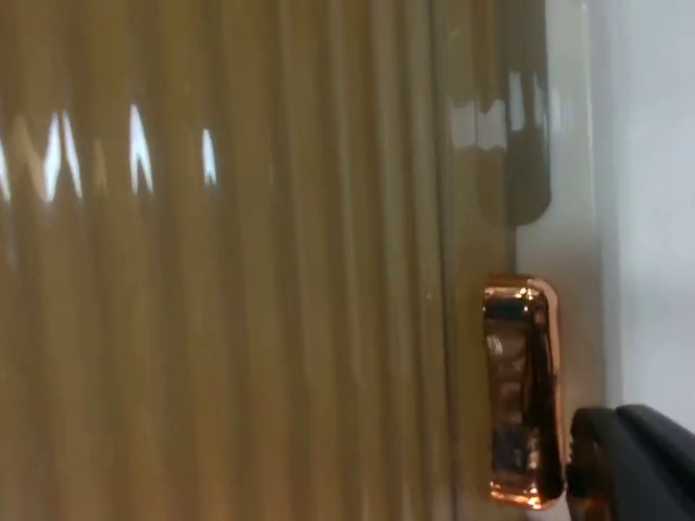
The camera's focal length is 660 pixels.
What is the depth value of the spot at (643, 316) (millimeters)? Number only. 245
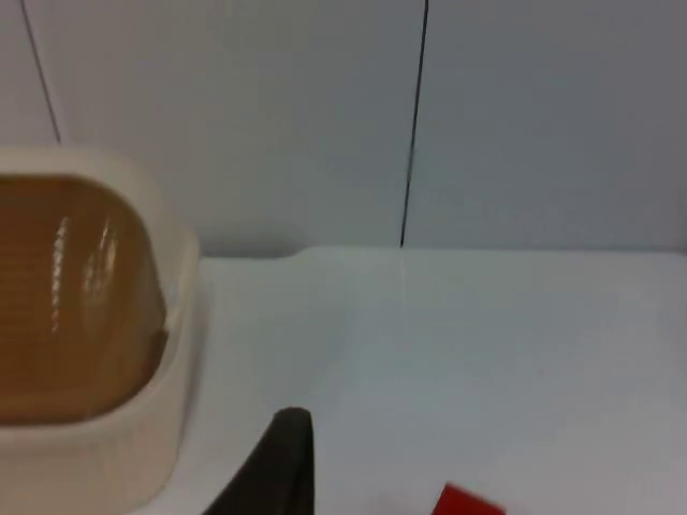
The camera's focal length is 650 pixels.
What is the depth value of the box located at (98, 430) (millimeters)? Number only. 448
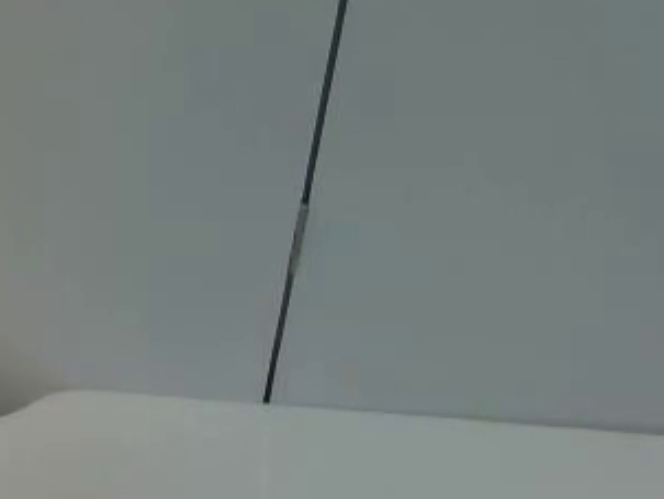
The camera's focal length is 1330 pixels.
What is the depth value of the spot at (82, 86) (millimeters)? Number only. 617
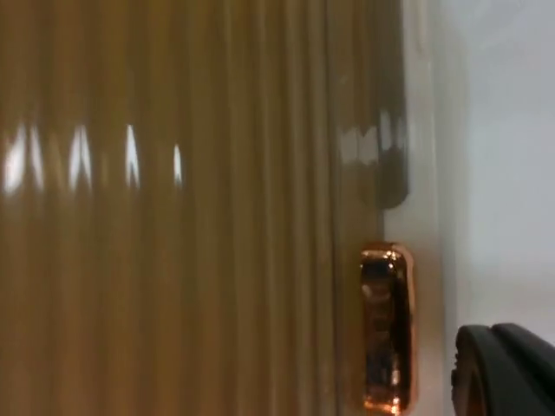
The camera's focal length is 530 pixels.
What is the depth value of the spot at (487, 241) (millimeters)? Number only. 257
